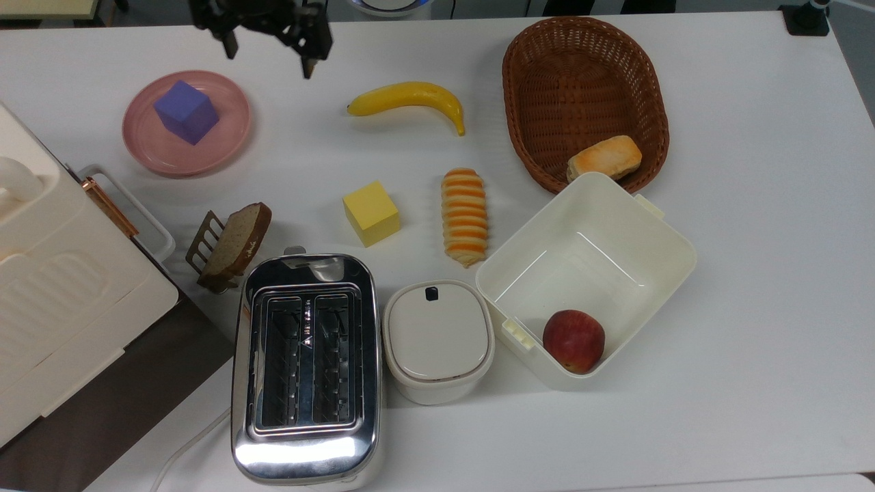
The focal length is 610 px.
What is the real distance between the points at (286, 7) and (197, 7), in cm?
10.2
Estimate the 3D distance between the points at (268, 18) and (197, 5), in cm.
7.9
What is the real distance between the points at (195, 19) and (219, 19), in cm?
2.5
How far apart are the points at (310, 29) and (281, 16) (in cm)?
3.1
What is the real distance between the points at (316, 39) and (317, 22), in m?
0.02
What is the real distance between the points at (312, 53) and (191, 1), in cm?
13.2
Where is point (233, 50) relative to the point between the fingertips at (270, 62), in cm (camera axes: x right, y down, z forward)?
-4.2, -1.2, -0.6
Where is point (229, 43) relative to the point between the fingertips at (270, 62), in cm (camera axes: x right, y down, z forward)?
-4.1, -1.5, -2.2
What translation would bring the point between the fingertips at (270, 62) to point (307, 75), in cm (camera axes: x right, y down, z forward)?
4.6, 1.8, -1.0
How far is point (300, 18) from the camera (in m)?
0.63
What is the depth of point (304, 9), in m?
0.63
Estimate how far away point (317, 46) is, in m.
0.65
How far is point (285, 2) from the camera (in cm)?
61.1
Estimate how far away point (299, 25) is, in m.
0.66
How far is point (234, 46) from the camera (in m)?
0.71
